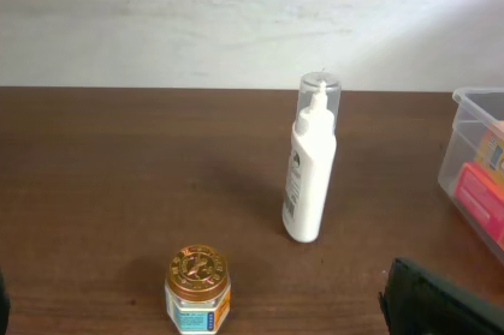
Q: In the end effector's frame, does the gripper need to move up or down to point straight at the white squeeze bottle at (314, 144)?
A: For pointing at the white squeeze bottle at (314, 144), the required vertical shift in the gripper's frame is down.
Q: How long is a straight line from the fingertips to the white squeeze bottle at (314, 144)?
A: The straight-line distance between the gripper tips and the white squeeze bottle at (314, 144) is 22.0 cm.
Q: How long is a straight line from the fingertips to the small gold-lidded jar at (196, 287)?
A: The straight-line distance between the gripper tips and the small gold-lidded jar at (196, 287) is 16.2 cm.
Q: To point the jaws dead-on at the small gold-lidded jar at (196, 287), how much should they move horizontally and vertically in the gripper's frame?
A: The in-plane displacement from the gripper axis to the small gold-lidded jar at (196, 287) amounts to 0.3 cm left and 11.8 cm down.
